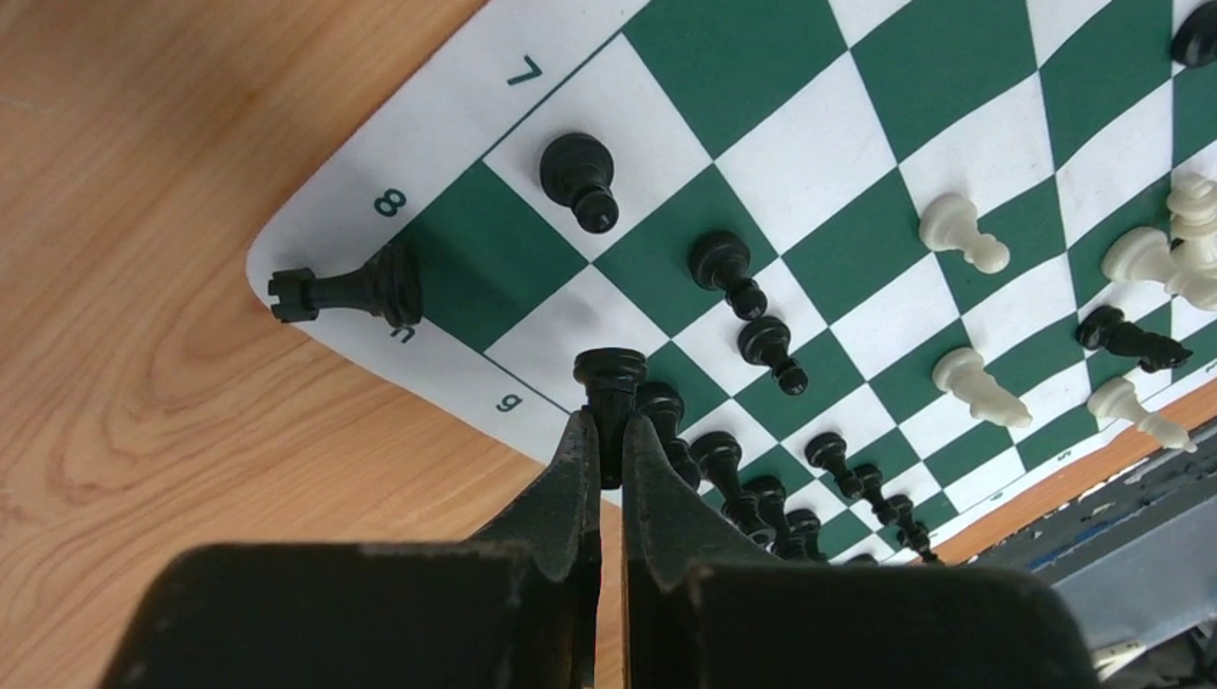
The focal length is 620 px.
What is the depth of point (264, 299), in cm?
13.3
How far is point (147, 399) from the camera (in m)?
0.141
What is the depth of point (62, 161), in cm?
10.7
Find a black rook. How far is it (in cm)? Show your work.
Pixel: (345, 292)
Edge pixels: (269, 287), (421, 287)
Apparent size = 421 − 269 = 152 px
Real size ≈ 2.9 cm
Depth = focal length × real size / apparent size = 620 × 2.9 / 152 = 11.8 cm
